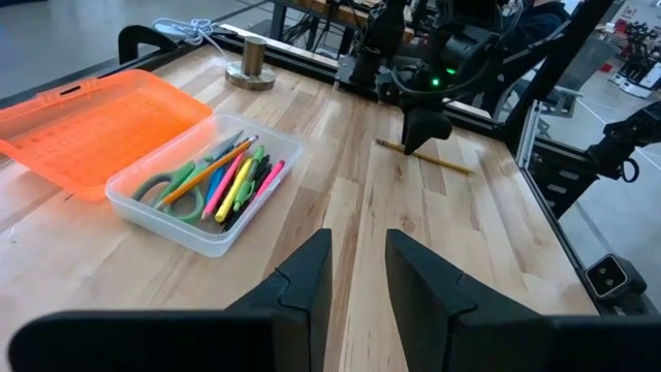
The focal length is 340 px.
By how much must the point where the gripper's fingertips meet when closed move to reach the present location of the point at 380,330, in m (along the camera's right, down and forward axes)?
(0.034, 0.112, 0.202)

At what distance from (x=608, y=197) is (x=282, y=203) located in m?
3.637

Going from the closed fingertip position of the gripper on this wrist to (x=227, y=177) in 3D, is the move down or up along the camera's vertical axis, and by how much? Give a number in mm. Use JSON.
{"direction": "up", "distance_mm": 33}

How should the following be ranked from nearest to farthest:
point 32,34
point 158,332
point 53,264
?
1. point 158,332
2. point 53,264
3. point 32,34

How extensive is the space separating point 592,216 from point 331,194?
3.016 meters

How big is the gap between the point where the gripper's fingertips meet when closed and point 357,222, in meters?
0.313

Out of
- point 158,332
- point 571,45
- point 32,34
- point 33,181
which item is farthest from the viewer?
point 32,34

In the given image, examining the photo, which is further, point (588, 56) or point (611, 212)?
point (588, 56)

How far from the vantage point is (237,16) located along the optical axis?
370.0cm

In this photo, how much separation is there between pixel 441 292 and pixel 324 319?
3.4 cm

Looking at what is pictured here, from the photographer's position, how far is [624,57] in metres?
4.300

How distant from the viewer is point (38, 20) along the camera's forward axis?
2525mm

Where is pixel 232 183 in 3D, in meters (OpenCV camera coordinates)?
(-0.119, -0.007, 0.399)

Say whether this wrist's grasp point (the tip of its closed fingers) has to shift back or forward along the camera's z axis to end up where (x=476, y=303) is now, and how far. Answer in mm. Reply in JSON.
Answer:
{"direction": "back", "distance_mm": 49}

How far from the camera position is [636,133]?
2.400ft

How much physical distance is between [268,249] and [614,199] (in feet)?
12.143

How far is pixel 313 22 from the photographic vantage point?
2.595 metres

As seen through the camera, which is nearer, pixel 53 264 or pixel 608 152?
pixel 53 264

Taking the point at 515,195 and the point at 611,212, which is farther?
the point at 611,212

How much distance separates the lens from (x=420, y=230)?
1.451 feet

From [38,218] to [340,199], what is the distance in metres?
0.314

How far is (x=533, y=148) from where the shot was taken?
2.506 ft

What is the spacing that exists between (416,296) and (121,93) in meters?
0.505

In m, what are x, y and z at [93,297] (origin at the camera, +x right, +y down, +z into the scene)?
(-0.191, 0.086, 0.264)

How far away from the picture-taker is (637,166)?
78.5cm

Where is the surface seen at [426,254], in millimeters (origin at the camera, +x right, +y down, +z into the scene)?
(24, 17, 85)

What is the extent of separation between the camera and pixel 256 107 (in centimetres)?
58.3
